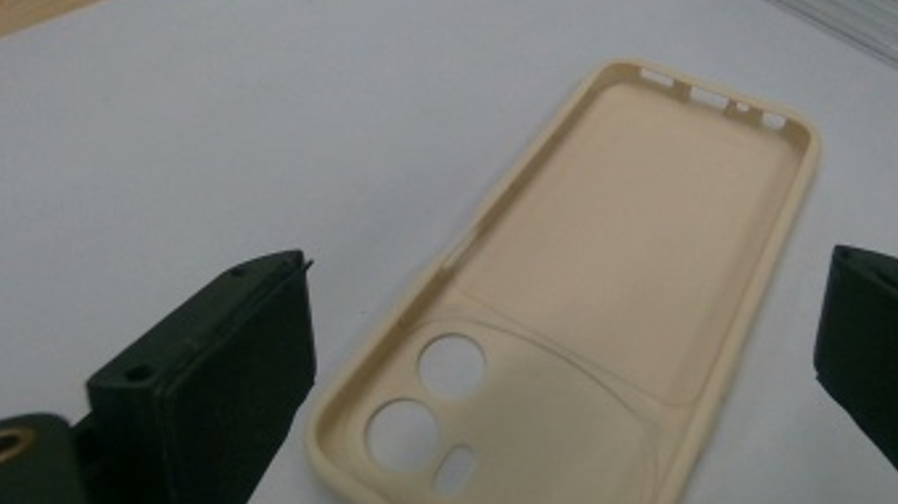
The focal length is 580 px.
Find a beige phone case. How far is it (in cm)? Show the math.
Position in the image: (595, 286)
Opposite edges: (441, 256), (727, 387)
Span in pixels = √((727 - 441)² + (387 - 256)²) = 315 px
Actual span ≈ 8.6 cm
Depth = focal length × actual span / span in pixels = 580 × 8.6 / 315 = 15.8 cm
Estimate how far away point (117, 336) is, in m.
0.16
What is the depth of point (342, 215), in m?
0.18
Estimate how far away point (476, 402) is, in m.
0.15
